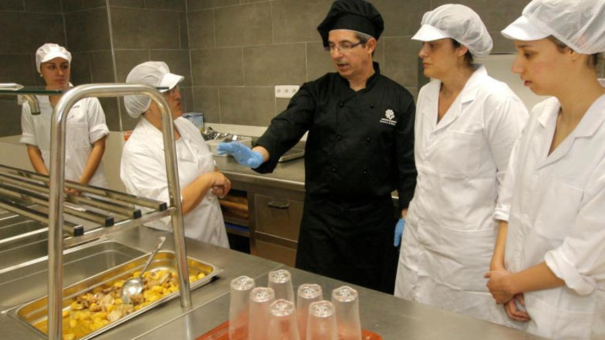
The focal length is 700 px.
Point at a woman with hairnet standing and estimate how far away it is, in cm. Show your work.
Location: (456, 169)
Edges: (450, 309), (464, 7)
Apparent size = sqrt((464 - 450)**2 + (309 - 7)**2) = 302 px
Real size ~ 113.7 cm
Depth = focal length * real size / apparent size = 700 * 113.7 / 302 = 263.5 cm
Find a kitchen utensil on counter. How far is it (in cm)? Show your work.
Location: (138, 281)
Edges: (124, 302), (163, 237)
Apparent size = sqrt((163 - 124)**2 + (302 - 237)**2) = 76 px
Real size ~ 24.6 cm
Depth = focal length * real size / apparent size = 700 * 24.6 / 76 = 226.6 cm
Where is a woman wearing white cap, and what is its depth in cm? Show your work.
Location: (188, 159)
Edges: (135, 66), (209, 242)
Apparent size = sqrt((209 - 135)**2 + (242 - 66)**2) = 191 px
Real size ~ 77.7 cm
Depth = focal length * real size / apparent size = 700 * 77.7 / 191 = 284.8 cm
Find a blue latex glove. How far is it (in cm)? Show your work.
Location: (241, 154)
Edges: (218, 144), (262, 162)
Apparent size = sqrt((262 - 218)**2 + (162 - 144)**2) = 48 px
Real size ~ 18.4 cm
Depth = focal length * real size / apparent size = 700 * 18.4 / 48 = 268.3 cm
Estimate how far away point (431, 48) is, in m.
2.634
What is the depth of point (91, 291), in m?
2.267
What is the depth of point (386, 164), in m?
2.996
